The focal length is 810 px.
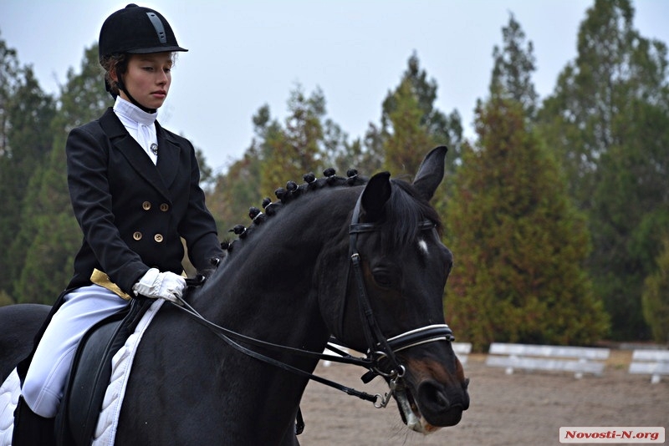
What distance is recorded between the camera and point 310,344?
3.18 m

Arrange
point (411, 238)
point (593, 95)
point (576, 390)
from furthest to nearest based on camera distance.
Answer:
1. point (593, 95)
2. point (576, 390)
3. point (411, 238)

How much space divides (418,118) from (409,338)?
20.5 m

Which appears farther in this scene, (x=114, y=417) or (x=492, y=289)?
(x=492, y=289)

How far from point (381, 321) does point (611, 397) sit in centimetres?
1075

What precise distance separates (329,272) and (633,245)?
1008 inches

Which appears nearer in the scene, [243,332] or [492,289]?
[243,332]

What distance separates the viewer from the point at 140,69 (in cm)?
362

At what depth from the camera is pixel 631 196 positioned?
27.5m

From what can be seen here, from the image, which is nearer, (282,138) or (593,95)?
(282,138)

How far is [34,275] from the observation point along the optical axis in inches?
1201

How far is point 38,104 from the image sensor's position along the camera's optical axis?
123 ft

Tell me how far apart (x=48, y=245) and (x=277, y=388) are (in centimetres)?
2943

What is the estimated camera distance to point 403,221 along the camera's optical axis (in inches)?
114

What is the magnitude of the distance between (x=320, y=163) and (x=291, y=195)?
18.6 meters

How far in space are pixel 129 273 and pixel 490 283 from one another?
17.5m

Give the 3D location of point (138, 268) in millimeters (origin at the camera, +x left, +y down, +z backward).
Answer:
(792, 184, -3268)

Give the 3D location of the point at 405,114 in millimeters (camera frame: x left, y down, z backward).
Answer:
(-1998, -3086, -22875)

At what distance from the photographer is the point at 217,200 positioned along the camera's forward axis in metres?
36.0

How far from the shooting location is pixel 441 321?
2828mm

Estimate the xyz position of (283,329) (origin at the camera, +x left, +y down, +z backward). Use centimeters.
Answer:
(20, 42, -318)

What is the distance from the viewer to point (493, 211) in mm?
20688

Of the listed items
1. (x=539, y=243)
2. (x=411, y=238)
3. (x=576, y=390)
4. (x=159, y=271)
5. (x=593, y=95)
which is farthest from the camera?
(x=593, y=95)
